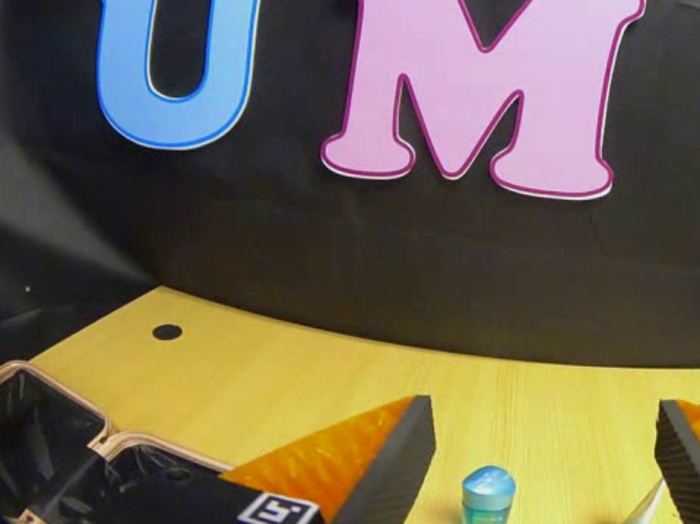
| the spot at pixel (x=478, y=342) or the small teal bottle at (x=487, y=507) nearer camera | The small teal bottle at (x=487, y=507). |
| true distance the teal tube at (x=639, y=523) to the small teal bottle at (x=487, y=507) | 14.6cm. |
| the teal tube at (x=639, y=523) depth (from camera) | 30.5cm. |
| proximity winner the spot at pixel (x=478, y=180) vs the spot at pixel (x=377, y=289) | The spot at pixel (x=478, y=180). |
